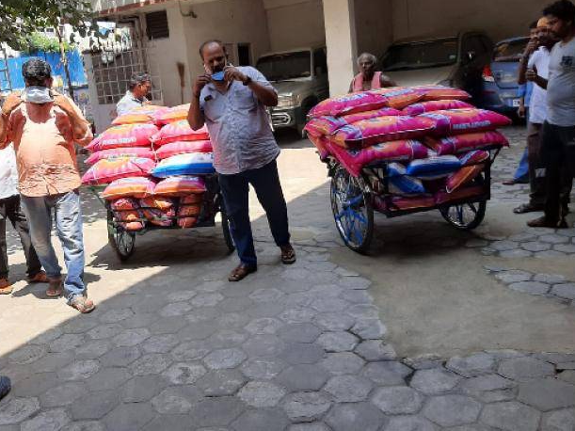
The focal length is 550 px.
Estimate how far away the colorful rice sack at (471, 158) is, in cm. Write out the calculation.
Endpoints: (459, 160), (489, 154)
Real span ~ 22.6 cm
Apparent span = sqrt((489 - 459)**2 + (160 - 154)**2) = 31 px
Distance = focal length * real span / apparent span = 550 * 22.6 / 31 = 401.0 cm
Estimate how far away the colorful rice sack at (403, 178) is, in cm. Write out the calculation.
Endpoints: (388, 163), (421, 194)
Real span ~ 33.3 cm
Apparent span = sqrt((421 - 388)**2 + (194 - 163)**2) = 45 px
Distance = focal length * real span / apparent span = 550 * 33.3 / 45 = 407.0 cm
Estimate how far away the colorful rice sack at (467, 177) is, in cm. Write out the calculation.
Endpoints: (445, 189), (484, 164)
Real span ~ 33.4 cm
Apparent span = sqrt((484 - 445)**2 + (189 - 164)**2) = 46 px
Distance = focal length * real span / apparent span = 550 * 33.4 / 46 = 399.3 cm
